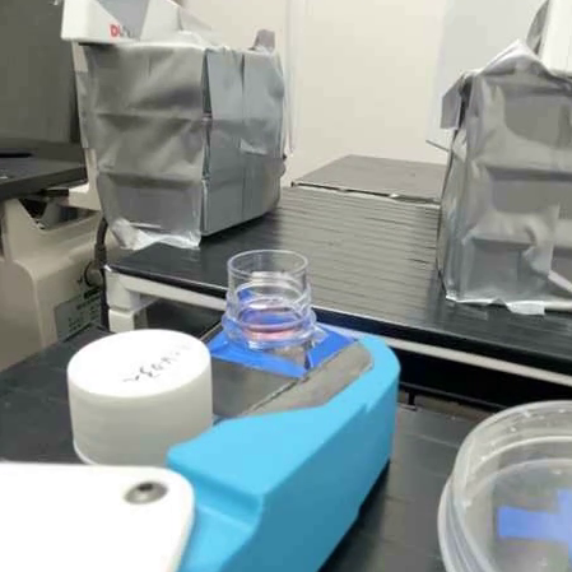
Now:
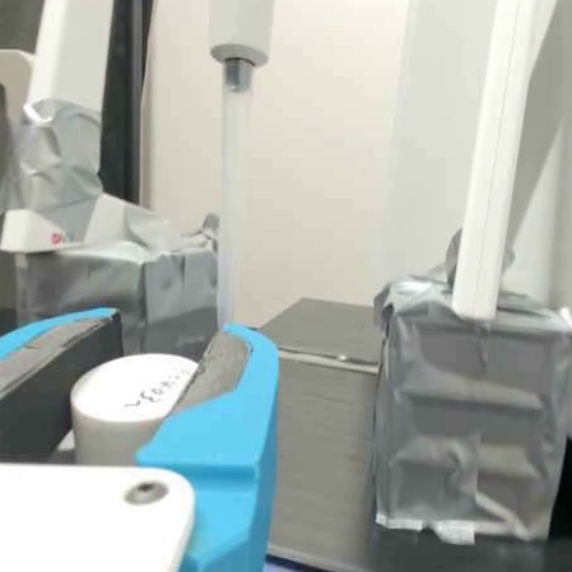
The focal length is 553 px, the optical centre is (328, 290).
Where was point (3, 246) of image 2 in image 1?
[64, 35]
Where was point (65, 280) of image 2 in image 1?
[126, 77]
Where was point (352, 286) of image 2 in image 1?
[396, 153]
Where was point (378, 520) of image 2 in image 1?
[448, 297]
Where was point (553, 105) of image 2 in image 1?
out of view
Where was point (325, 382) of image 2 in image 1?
[382, 210]
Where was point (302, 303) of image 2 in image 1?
[348, 158]
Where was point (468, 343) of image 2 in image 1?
[555, 106]
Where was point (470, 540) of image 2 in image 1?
[541, 312]
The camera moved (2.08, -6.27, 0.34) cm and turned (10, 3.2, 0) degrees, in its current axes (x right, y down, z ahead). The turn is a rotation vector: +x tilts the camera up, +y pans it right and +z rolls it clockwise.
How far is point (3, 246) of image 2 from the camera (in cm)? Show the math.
Match in image 1: (64, 35)
Lens distortion: small
Corrected for the turn = (64, 35) rotated by (-10, -3.2, 0) degrees = (43, 139)
Parallax in y = 139 - 246 = -107 px
Pixels from centre = 139 - 290 = -151 px
Depth = (focal length * move down - pixels from centre * move ahead) / parallax = (553 * (-6.27) - (-151) * 0.34) / (-107) = (-3467.31 - (-51.34)) / (-107) = -3415.97 / (-107) = 31.9 cm
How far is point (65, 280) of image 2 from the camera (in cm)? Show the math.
Match in image 1: (126, 77)
Lens distortion: small
Corrected for the turn = (126, 77) rotated by (-10, -3.2, 0) degrees = (101, 179)
Parallax in y = 179 - 280 = -101 px
Pixels from centre = 179 - 290 = -111 px
Depth = (focal length * move down - pixels from centre * move ahead) / parallax = (553 * (-6.27) - (-111) * 0.34) / (-101) = (-3467.31 - (-37.74)) / (-101) = -3429.57 / (-101) = 34.0 cm
